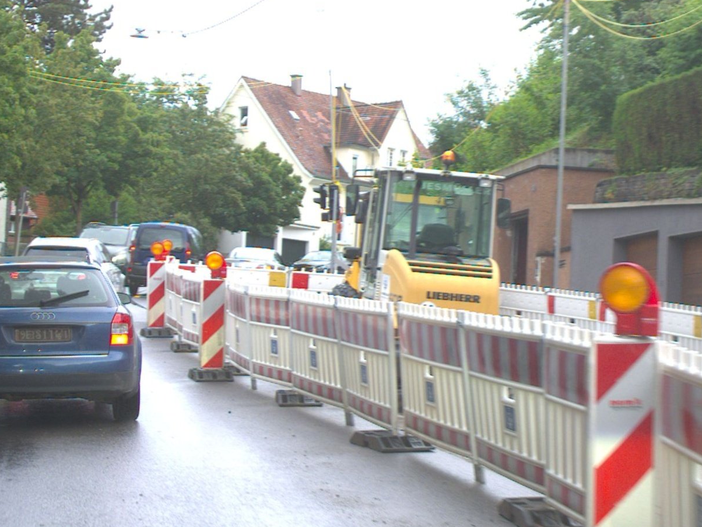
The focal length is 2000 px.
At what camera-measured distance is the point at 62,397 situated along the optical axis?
16.1 m

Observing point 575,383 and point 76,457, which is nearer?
point 575,383

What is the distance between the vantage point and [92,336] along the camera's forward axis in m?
16.0

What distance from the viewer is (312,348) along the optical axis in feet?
62.2

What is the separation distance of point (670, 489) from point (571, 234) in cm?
3017

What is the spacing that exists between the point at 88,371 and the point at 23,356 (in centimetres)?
53

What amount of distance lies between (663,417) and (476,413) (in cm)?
528

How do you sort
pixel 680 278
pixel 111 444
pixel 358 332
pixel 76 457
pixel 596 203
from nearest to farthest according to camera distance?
pixel 76 457 < pixel 111 444 < pixel 358 332 < pixel 680 278 < pixel 596 203

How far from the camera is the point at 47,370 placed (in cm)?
1592

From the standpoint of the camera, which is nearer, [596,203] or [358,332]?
[358,332]

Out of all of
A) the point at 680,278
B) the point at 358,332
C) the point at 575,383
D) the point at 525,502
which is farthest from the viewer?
the point at 680,278

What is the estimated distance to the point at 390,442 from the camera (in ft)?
49.2

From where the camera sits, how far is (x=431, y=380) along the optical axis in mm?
14569

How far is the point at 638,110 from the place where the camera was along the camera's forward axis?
34.8m

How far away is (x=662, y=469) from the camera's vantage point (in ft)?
26.2

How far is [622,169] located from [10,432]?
2345 cm

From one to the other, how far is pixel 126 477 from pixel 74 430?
125 inches

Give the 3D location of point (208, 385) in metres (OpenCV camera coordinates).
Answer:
(-1.55, 1.32, 21.75)

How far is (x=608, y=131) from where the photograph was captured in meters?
40.5

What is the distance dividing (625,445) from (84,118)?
2259 inches

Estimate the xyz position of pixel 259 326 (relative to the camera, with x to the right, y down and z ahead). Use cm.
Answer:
(-100, 69, 2189)

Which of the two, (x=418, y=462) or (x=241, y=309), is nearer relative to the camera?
(x=418, y=462)

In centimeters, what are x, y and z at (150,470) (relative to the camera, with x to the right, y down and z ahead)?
(-137, 140, 1361)
